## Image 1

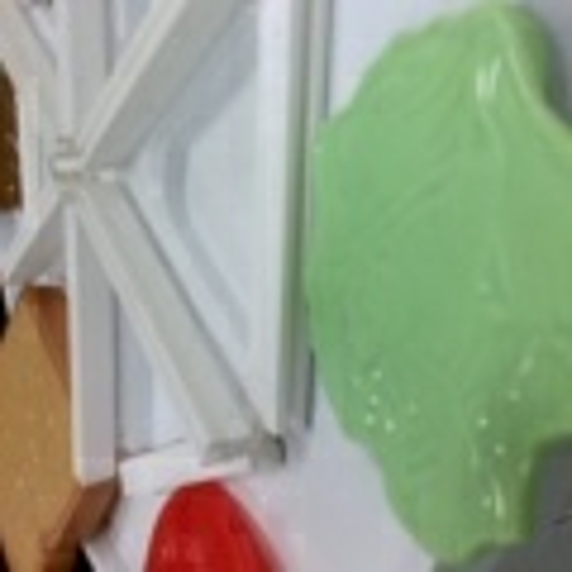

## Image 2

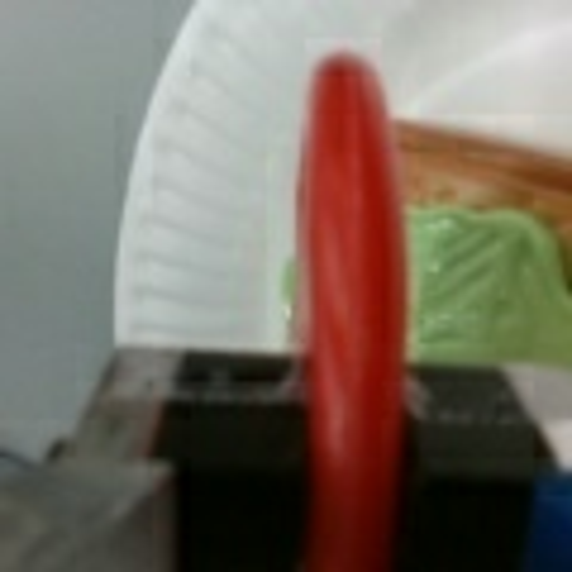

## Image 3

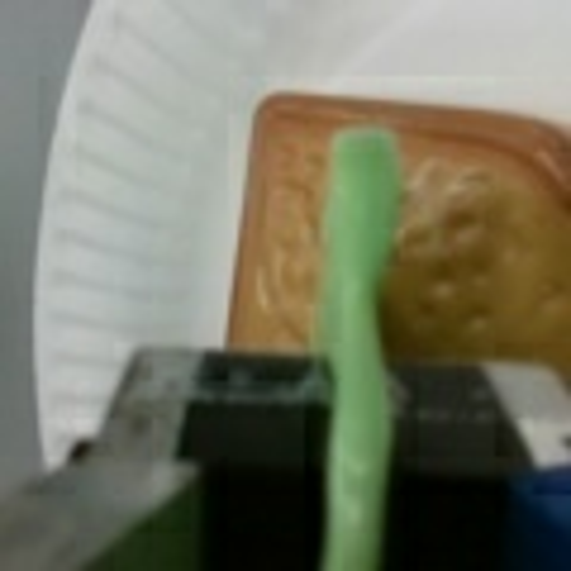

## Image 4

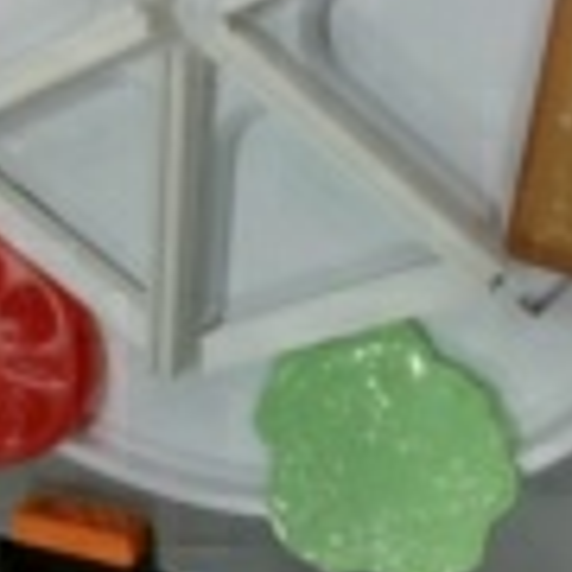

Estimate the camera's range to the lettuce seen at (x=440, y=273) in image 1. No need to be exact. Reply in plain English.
The picture puts the lettuce seen at (x=440, y=273) in image 1 at a depth of 9 centimeters.
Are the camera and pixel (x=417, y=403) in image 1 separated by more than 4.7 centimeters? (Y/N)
Y
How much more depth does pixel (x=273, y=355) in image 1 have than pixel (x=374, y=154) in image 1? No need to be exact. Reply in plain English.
Compared with pixel (x=374, y=154) in image 1, pixel (x=273, y=355) in image 1 is farther from the lens by 3 centimeters.
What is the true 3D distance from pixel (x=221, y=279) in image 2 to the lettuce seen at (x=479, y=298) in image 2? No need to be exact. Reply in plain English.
Straight-line distance, pixel (x=221, y=279) in image 2 to the lettuce seen at (x=479, y=298) in image 2: 7 centimeters.
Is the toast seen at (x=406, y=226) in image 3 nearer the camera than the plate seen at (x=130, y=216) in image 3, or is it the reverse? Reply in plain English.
Between the toast seen at (x=406, y=226) in image 3 and the plate seen at (x=130, y=216) in image 3, the one closer to the camera is the toast.
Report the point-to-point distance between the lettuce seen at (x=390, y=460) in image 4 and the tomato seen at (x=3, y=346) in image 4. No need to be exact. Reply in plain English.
The real-world distance between the lettuce seen at (x=390, y=460) in image 4 and the tomato seen at (x=3, y=346) in image 4 is approximately 11 centimeters.
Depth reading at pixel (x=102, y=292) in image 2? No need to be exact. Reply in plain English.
The camera sees pixel (x=102, y=292) in image 2 at a depth of 22 centimeters.
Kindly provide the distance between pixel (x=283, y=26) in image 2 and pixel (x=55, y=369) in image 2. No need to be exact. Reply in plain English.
Pixel (x=283, y=26) in image 2 and pixel (x=55, y=369) in image 2 sit about 14 centimeters from each other.
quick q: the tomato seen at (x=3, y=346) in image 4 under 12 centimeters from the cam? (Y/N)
N
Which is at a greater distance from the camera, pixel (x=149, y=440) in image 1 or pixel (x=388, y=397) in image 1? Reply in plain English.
Between pixel (x=149, y=440) in image 1 and pixel (x=388, y=397) in image 1, the one lying at greater depth is pixel (x=149, y=440) in image 1.
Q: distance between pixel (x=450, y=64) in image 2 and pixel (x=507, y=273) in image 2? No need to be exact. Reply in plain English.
Taking depth into account, pixel (x=450, y=64) in image 2 and pixel (x=507, y=273) in image 2 are 4 centimeters apart.
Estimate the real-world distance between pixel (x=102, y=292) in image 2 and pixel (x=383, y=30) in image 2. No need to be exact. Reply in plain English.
The Euclidean distance from pixel (x=102, y=292) in image 2 to pixel (x=383, y=30) in image 2 measures 12 centimeters.
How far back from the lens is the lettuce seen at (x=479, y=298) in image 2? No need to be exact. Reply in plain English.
The lettuce seen at (x=479, y=298) in image 2 is at a depth of 11 centimeters.
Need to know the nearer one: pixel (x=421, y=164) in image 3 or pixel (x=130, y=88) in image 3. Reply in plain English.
Depth-wise, of pixel (x=421, y=164) in image 3 and pixel (x=130, y=88) in image 3, the nearer is pixel (x=421, y=164) in image 3.
